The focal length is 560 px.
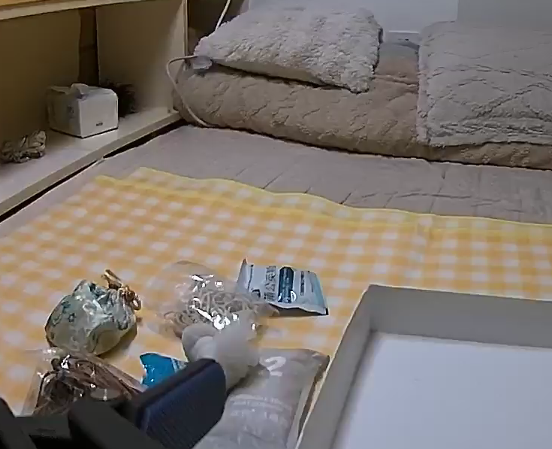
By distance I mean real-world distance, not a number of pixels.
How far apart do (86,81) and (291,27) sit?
51.4 centimetres

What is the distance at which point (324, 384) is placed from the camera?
38.3 centimetres

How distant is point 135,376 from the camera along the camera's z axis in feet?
1.504

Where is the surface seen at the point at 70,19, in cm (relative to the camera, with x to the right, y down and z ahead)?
(-49.1, -45.6, 116.6)

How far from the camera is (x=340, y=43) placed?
1.127 m

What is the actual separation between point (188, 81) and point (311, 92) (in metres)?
0.278

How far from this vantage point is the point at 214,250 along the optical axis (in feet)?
2.279

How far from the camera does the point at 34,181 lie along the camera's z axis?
82.2 centimetres

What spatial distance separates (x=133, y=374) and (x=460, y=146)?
76.0cm

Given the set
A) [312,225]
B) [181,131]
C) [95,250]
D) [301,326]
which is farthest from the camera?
[181,131]

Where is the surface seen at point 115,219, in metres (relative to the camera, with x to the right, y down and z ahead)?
(-0.224, -0.006, 0.753)

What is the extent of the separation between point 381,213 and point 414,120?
1.093ft

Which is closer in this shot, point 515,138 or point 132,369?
point 132,369

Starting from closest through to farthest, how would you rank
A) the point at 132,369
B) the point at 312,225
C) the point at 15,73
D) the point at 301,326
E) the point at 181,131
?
the point at 132,369 → the point at 301,326 → the point at 312,225 → the point at 15,73 → the point at 181,131

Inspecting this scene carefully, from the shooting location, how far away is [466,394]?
424 millimetres

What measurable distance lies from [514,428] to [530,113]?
0.754m

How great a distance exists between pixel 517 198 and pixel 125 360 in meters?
0.646

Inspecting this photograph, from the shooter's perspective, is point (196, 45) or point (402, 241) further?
point (196, 45)

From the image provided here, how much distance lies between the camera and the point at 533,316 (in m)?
0.468

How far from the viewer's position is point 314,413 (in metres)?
0.358

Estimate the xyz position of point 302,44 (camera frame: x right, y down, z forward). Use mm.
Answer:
(44, -370, 1118)

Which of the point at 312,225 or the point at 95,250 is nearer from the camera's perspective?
the point at 95,250

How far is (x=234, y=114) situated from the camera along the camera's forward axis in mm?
1148
